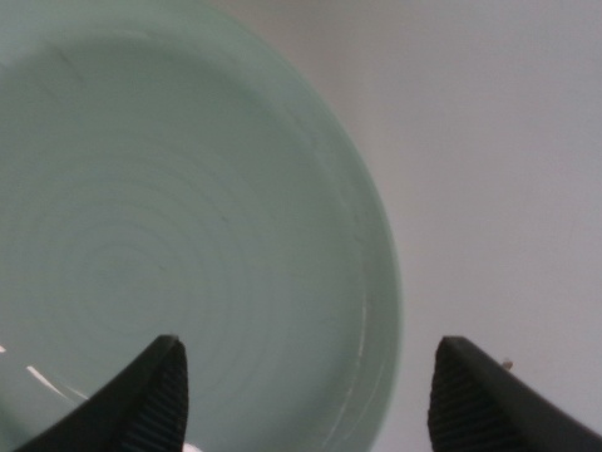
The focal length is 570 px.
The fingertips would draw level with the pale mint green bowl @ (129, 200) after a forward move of seven centimetres.
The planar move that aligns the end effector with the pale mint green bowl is five centimetres left and two centimetres up.
